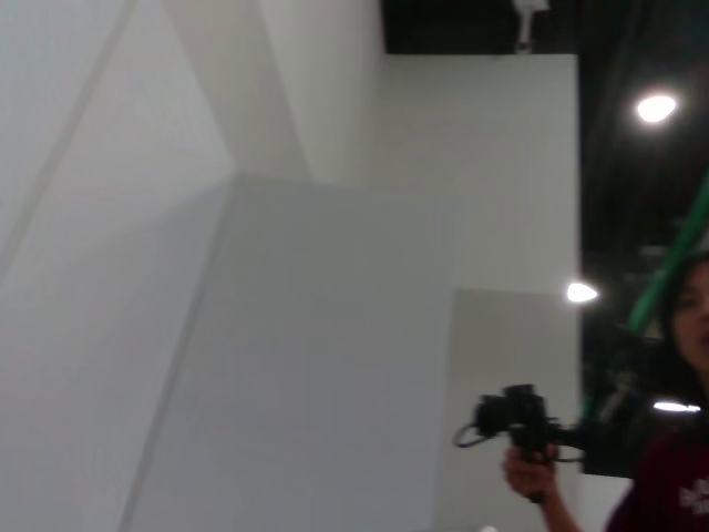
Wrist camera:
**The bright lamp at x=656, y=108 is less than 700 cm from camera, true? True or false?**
True

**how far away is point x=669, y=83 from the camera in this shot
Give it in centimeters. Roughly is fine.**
351 cm

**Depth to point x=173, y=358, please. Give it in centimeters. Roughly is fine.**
94 cm

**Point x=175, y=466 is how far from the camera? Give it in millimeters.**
893 mm

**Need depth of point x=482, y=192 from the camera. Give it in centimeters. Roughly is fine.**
218 cm

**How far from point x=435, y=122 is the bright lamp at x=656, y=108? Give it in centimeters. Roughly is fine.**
173 cm

